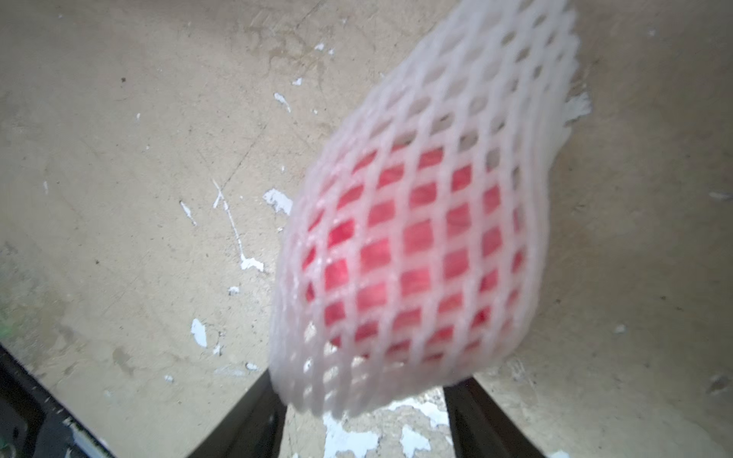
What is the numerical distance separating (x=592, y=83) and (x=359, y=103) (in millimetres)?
100

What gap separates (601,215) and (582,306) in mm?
37

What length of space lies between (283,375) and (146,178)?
0.166 m

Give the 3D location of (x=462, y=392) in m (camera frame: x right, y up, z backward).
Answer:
(0.030, -0.047, -0.079)

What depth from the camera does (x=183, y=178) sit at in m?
0.161

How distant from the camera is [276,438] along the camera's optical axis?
0.277ft

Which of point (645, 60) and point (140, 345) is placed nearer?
point (645, 60)

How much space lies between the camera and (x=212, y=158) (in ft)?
0.508

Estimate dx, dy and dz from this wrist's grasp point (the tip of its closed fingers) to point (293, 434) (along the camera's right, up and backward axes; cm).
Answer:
(-4.3, -6.4, -5.7)

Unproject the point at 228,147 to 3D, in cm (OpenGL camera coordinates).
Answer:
(-8.0, 4.4, -15.2)

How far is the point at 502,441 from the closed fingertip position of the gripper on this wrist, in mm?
47

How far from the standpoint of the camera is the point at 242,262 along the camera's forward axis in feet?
0.505

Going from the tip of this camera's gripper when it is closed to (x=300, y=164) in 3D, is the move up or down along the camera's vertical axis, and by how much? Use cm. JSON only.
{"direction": "up", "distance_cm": 8.3}

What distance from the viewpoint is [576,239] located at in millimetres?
111

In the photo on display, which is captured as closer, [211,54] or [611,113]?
[611,113]

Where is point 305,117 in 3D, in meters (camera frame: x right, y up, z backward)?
(-0.032, 0.056, -0.139)

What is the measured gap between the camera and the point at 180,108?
0.519ft

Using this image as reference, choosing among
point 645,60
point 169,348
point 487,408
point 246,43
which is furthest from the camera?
point 169,348

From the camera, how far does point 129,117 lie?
0.168 meters

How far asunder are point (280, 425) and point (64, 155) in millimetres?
240

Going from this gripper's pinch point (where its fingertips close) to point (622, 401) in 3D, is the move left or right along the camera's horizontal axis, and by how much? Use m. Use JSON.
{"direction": "right", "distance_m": 0.110}

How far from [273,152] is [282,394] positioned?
112 millimetres

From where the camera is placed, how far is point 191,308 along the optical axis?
16.5 cm

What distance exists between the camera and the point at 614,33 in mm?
104

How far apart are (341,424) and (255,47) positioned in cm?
20.2

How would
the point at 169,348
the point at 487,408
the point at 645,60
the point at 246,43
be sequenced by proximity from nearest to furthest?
the point at 487,408, the point at 645,60, the point at 246,43, the point at 169,348

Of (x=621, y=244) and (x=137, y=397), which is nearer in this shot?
(x=621, y=244)
